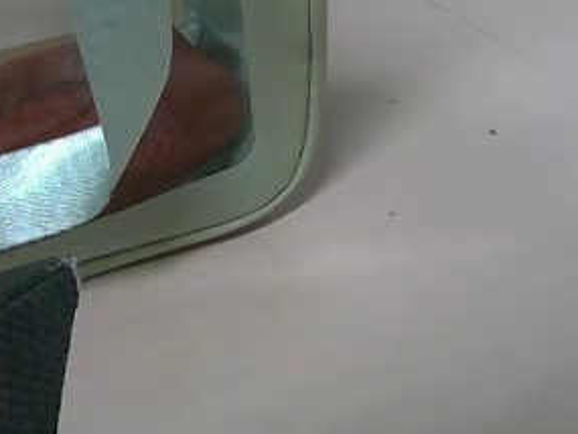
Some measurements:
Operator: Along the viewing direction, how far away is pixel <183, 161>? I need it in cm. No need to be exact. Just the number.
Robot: 24
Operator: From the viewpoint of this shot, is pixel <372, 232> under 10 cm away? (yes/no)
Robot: No.
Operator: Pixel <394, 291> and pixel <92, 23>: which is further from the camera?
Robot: pixel <394, 291>
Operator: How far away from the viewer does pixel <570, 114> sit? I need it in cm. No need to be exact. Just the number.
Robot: 30
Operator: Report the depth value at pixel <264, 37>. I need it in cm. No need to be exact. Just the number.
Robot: 22
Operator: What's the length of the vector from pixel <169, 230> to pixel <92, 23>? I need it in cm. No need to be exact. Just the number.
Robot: 8
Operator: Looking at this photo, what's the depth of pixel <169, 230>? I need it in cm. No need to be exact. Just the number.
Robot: 25
